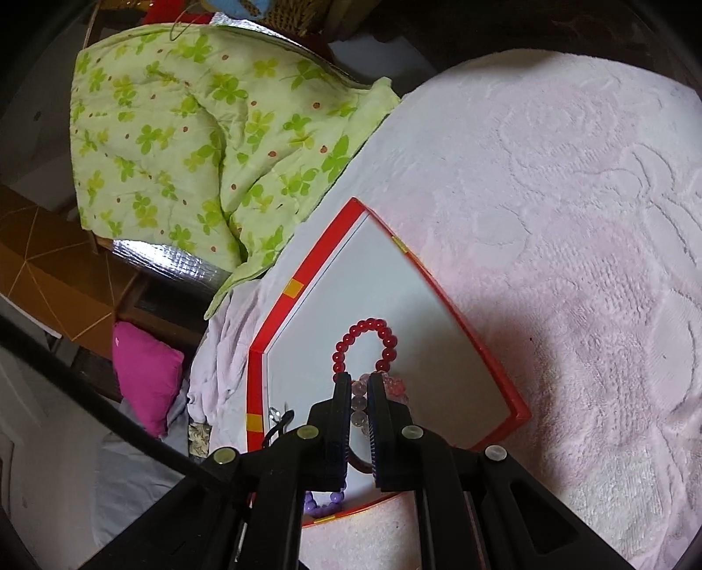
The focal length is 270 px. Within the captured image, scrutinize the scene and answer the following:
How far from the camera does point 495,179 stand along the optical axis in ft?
0.55

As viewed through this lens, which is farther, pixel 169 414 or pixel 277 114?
pixel 169 414

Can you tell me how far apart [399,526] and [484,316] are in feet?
0.47

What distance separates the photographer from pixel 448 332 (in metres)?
0.16

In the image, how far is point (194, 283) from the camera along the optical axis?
96.9cm

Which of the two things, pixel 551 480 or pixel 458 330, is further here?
pixel 458 330

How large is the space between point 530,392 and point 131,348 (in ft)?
3.51

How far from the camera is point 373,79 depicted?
0.60 metres

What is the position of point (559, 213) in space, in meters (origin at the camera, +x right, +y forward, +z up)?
(0.123, 0.121, 0.058)

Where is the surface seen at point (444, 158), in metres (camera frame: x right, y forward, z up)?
(0.088, 0.227, 0.149)

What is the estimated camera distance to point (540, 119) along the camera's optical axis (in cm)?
14.1

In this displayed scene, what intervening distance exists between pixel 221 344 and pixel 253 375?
25.3cm

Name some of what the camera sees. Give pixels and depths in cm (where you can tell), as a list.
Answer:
- red bead bracelet (367, 347)
- purple beads (325, 502): 17.6 cm
- pale pink bead bracelet (361, 401)

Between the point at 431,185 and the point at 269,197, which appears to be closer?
the point at 431,185

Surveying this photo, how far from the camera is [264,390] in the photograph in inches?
13.34

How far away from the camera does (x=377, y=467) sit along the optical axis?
7.1cm

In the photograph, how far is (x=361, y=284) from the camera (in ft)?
0.82

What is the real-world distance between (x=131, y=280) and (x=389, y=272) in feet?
3.67
